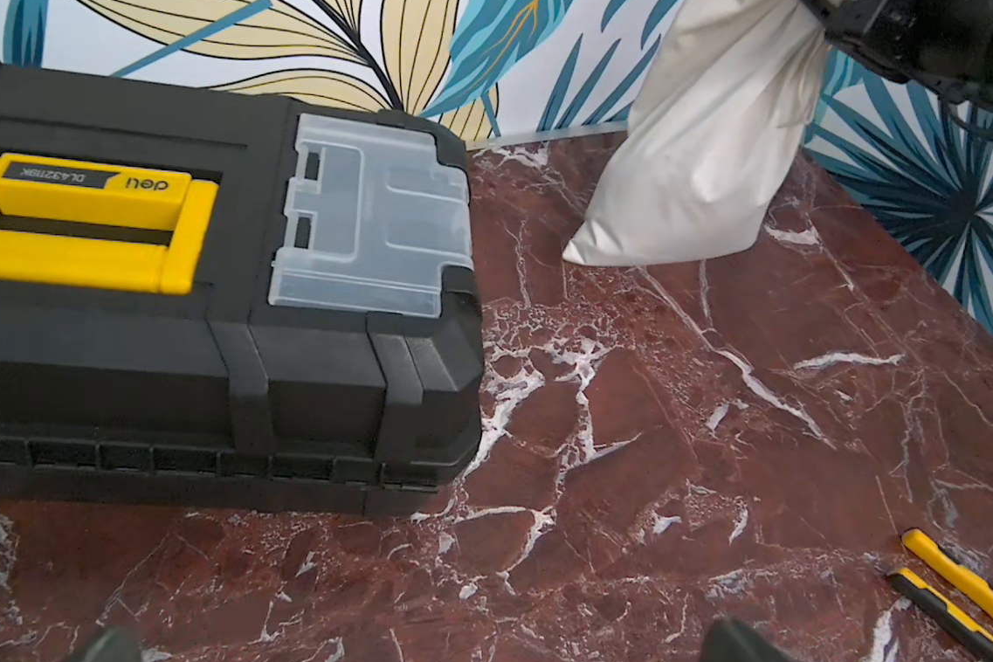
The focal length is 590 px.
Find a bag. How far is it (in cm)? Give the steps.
Position in the image: (726, 104)
Opposite edges: (679, 8), (822, 74)
Size in pixels = sqrt((822 - 679)**2 + (74 - 8)**2) = 157 px
True size ~ 10.6 cm
Depth = focal length * true size / size in pixels = 590 * 10.6 / 157 = 39.8 cm
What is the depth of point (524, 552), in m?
0.404
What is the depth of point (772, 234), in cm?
64.3
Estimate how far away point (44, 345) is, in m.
0.249
